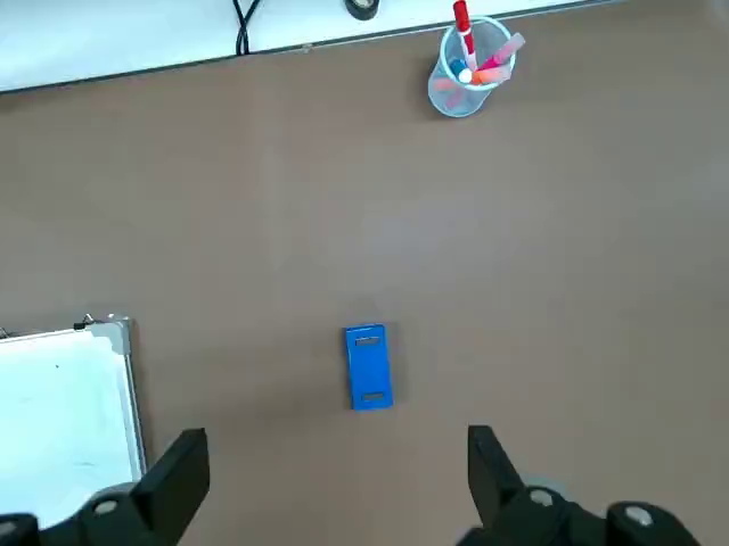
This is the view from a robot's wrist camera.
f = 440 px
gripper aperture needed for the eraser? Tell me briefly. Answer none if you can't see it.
2.2 inches, roughly.

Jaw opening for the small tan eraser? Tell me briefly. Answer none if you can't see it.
none

